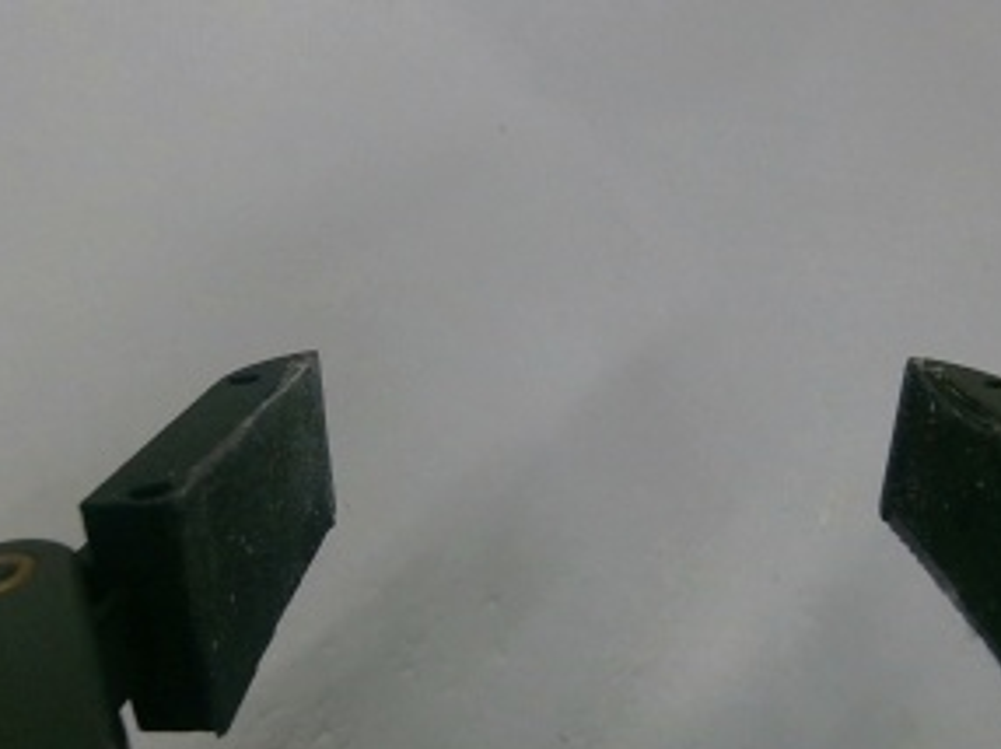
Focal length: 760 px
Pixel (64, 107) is 0.0 centimeters above the table.
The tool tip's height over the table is 5.3 centimeters.
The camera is 14.8 centimeters above the table.
